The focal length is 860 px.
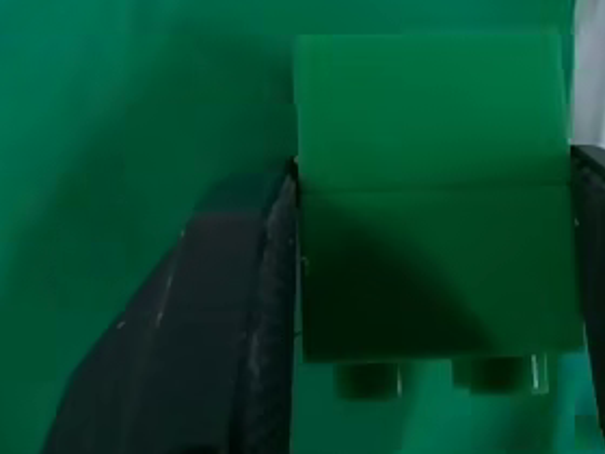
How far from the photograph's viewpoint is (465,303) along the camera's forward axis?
93mm

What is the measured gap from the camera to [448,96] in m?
0.096

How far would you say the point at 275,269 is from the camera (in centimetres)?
8.0

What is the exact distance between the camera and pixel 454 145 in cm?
9.5

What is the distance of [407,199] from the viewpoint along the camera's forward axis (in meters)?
0.094

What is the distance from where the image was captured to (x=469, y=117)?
9.5cm

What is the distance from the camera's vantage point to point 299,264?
0.312 feet

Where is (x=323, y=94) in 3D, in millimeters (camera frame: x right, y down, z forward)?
(2, -15, 98)

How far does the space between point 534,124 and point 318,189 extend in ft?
0.084

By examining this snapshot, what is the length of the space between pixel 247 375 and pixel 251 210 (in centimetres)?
2.1

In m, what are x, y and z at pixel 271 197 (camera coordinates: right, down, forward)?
(-0.003, -0.003, 0.086)

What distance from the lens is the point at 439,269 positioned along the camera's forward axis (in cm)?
9.3

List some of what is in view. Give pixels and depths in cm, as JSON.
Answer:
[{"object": "green block", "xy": [431, 202], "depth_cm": 9.4}]
